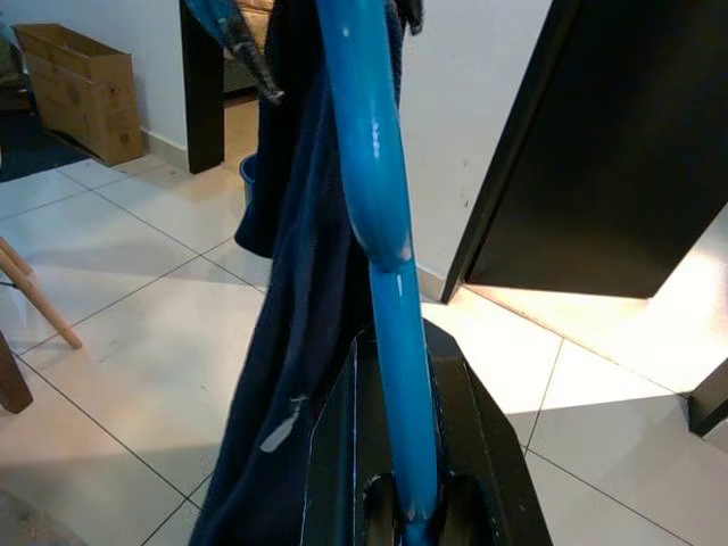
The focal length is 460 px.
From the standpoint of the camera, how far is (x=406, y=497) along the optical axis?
0.218 feet

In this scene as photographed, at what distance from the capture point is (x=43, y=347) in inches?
43.20

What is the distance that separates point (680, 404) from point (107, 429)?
1.41 m

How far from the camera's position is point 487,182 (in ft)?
3.95

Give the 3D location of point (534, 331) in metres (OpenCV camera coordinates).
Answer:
(0.506, 0.218, 1.361)

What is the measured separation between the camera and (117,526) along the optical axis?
829 millimetres

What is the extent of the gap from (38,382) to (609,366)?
1.45m

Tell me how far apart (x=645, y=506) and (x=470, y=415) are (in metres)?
1.18

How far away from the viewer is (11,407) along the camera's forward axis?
95.9 centimetres

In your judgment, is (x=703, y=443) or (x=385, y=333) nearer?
(x=385, y=333)

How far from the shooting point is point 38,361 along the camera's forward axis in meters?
1.06

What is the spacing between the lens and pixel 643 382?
49.31 inches

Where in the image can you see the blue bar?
[371, 170]

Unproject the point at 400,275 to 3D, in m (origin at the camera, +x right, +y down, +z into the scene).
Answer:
(0.005, 0.002, 0.064)

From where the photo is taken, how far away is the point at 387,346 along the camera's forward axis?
0.216ft

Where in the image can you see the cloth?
[306, 228]

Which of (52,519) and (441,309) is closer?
(52,519)

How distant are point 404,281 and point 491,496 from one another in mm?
33
